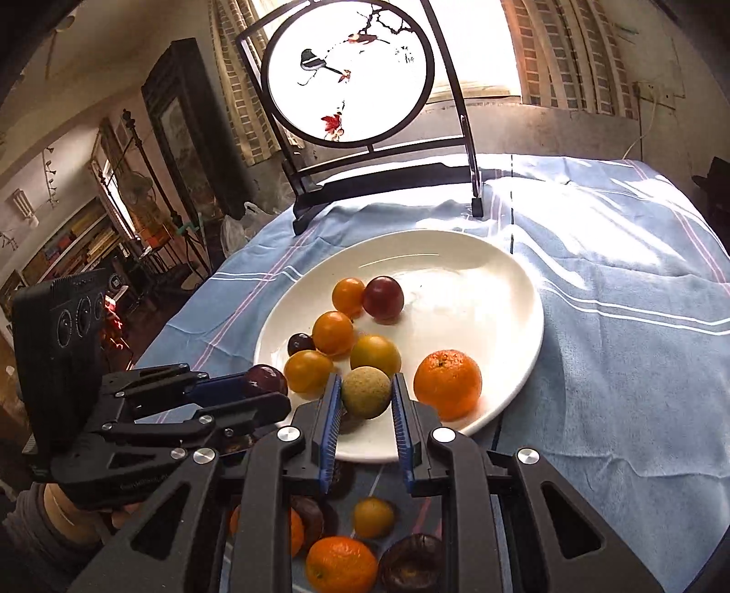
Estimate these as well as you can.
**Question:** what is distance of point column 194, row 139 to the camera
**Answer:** 115.2 centimeters.

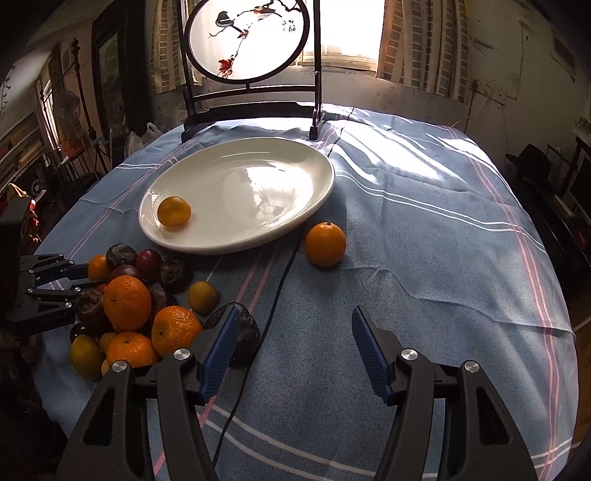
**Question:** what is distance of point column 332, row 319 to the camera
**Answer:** 16.7 centimeters.

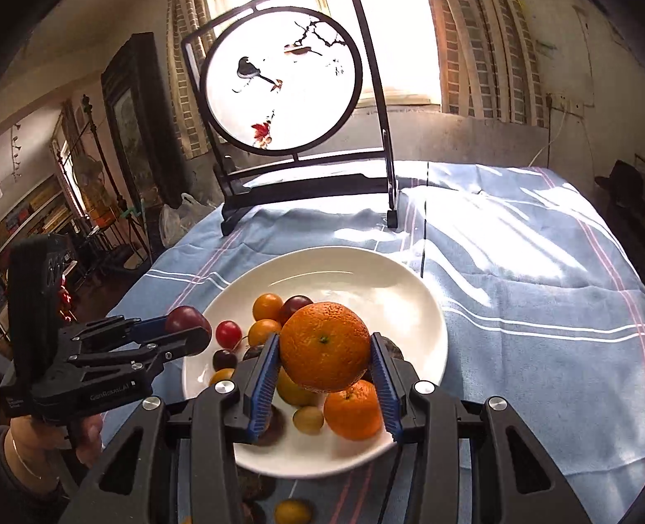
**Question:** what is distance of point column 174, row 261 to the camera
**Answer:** 45.4 centimeters.

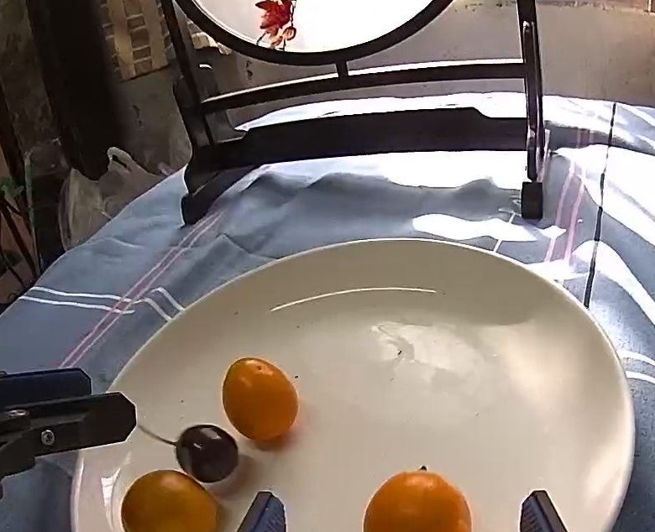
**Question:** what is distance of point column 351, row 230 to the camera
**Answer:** 42.0 centimeters.

